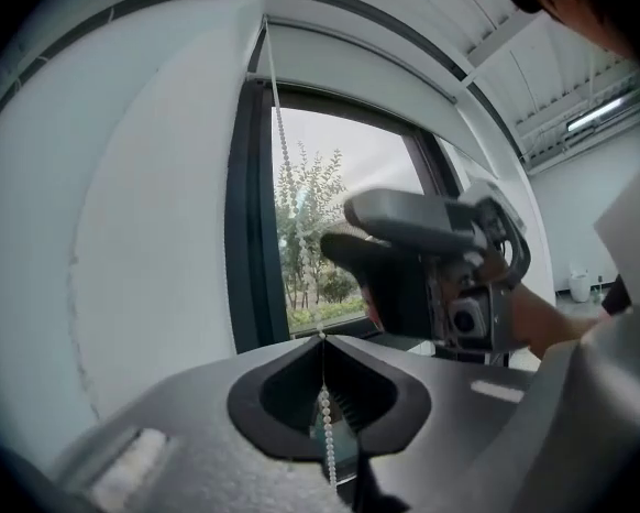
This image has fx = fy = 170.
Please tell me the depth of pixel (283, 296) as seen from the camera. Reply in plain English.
About 289 mm.
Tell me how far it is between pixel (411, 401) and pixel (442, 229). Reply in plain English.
That's roughly 82 mm.
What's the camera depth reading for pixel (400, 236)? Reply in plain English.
Its depth is about 82 mm.
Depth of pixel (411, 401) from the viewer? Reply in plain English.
Looks like 41 mm.
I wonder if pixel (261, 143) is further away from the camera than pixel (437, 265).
yes
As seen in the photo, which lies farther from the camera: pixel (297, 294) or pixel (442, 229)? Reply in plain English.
That would be pixel (297, 294).
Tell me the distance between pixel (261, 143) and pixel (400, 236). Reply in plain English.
Somewhere around 411 mm.
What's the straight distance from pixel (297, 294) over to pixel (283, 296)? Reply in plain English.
Best guess: 45 mm.
